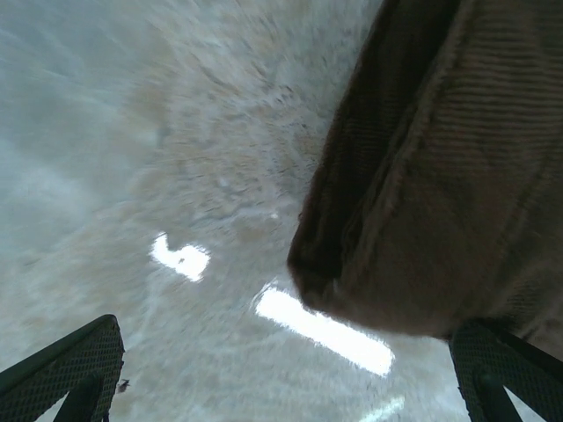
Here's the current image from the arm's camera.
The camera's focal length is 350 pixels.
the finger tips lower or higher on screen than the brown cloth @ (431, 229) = lower
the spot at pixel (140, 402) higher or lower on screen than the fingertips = lower
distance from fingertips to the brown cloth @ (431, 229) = 2 inches
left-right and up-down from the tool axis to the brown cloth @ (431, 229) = right: 2 inches, up: 1 inch
